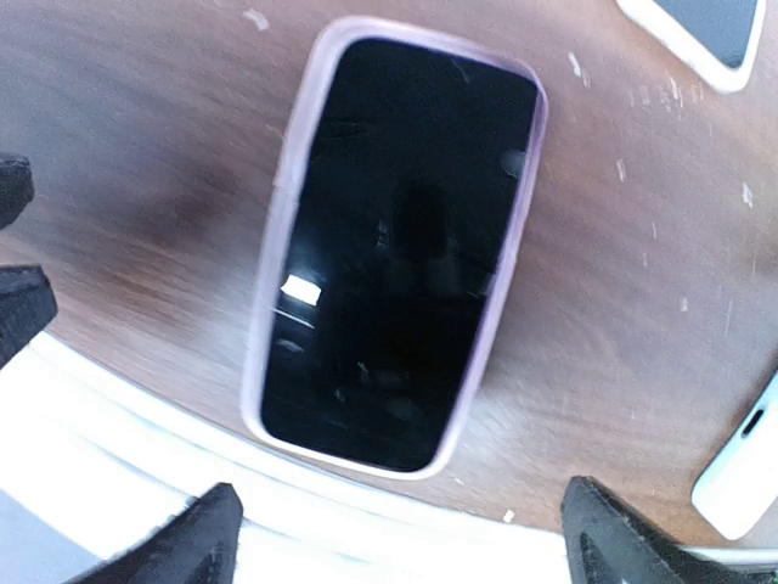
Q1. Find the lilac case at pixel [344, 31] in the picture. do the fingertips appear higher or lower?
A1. lower

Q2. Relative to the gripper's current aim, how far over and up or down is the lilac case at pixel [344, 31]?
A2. 2.1 cm left, then 12.1 cm up

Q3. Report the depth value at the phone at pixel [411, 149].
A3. 12.7 cm

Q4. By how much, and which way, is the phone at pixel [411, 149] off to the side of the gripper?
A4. 0.3 cm right

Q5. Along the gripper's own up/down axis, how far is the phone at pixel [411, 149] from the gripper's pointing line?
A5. 7.7 cm up

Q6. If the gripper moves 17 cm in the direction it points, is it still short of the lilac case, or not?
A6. no

